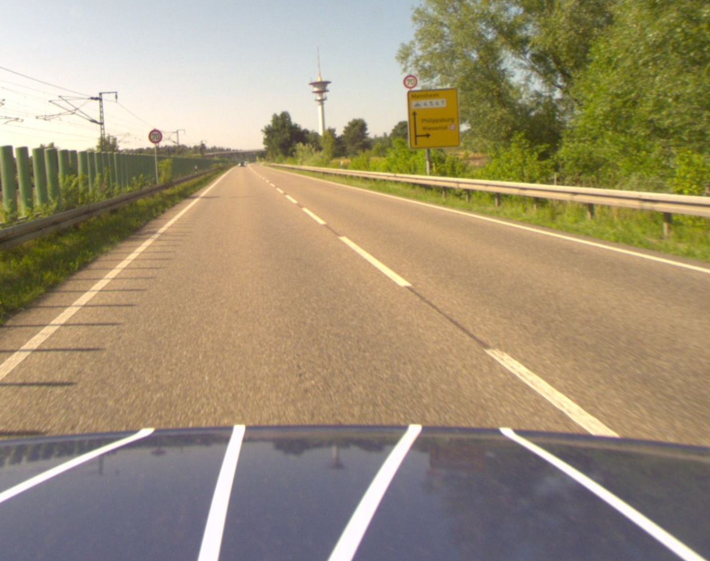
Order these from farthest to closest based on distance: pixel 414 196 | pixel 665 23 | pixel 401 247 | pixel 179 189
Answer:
pixel 179 189 > pixel 414 196 > pixel 665 23 > pixel 401 247

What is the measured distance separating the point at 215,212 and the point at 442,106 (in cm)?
1140

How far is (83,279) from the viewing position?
279 inches

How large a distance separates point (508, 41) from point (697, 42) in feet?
41.3

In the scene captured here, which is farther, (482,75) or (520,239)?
(482,75)

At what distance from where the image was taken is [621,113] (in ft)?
58.0

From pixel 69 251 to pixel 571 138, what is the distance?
19.9m

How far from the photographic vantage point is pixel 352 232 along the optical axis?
11584 millimetres

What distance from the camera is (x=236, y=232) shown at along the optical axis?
464 inches

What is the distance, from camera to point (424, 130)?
22361 mm

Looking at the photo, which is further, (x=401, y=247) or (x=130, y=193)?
(x=130, y=193)

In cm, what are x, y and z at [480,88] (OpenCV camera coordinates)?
(598, -934, 2593)

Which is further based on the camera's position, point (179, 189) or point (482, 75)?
point (179, 189)

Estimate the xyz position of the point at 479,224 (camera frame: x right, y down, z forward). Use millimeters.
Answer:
(2720, -1334, 12816)

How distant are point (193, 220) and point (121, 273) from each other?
672 centimetres

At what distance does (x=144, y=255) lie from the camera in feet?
29.3

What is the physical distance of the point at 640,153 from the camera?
1779cm

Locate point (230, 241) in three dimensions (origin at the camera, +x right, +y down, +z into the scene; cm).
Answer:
(-255, -73, 1042)

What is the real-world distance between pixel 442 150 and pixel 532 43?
6242 millimetres

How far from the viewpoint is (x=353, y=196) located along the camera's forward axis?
21.6 meters

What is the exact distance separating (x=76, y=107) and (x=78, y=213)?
1491 inches

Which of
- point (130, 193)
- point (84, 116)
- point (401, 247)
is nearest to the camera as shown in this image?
point (401, 247)

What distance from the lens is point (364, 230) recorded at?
12.0m
